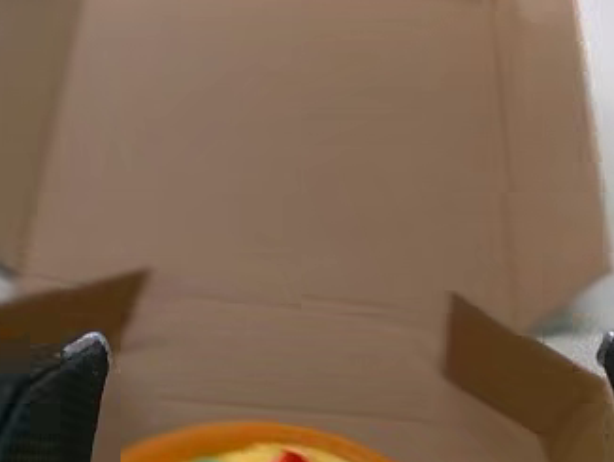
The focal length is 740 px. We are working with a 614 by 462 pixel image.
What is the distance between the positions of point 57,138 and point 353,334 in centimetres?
15.5

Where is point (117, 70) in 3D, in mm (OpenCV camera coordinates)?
(-88, -74, 347)

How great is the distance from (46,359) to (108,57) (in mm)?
289

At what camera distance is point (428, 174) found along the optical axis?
358 millimetres

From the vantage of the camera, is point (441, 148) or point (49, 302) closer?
point (49, 302)

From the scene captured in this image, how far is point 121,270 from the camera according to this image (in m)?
0.304

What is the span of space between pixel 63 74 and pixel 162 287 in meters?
0.112

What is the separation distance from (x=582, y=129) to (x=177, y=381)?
0.223 meters

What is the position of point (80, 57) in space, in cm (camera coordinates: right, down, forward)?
(-10.5, -7.9, 34.4)

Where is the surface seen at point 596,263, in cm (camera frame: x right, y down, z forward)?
(12.7, 1.4, 32.3)

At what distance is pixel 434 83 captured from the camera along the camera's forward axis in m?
0.384

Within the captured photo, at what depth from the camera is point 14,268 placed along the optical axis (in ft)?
0.970

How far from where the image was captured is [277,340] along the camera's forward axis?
0.988 ft

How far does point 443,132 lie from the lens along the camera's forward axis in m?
0.371

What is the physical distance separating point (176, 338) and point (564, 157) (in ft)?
0.660

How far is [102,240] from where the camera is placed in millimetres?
309

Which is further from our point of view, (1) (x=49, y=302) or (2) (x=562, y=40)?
(2) (x=562, y=40)

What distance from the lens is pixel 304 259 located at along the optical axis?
0.324m

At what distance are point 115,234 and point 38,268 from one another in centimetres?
3.4

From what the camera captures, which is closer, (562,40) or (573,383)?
(573,383)

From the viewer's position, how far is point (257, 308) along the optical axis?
30.7 centimetres
